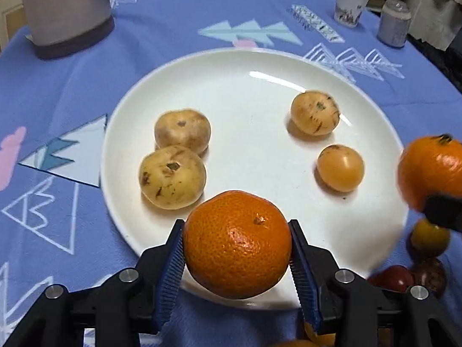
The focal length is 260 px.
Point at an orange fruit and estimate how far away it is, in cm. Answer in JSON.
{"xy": [235, 237], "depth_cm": 9.1}
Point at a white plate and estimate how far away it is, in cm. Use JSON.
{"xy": [244, 89], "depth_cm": 27.2}
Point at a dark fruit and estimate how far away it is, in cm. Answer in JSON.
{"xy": [428, 272], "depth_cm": 14.9}
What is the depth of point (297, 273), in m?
0.094
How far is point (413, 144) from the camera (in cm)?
10.8
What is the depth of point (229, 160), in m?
0.218
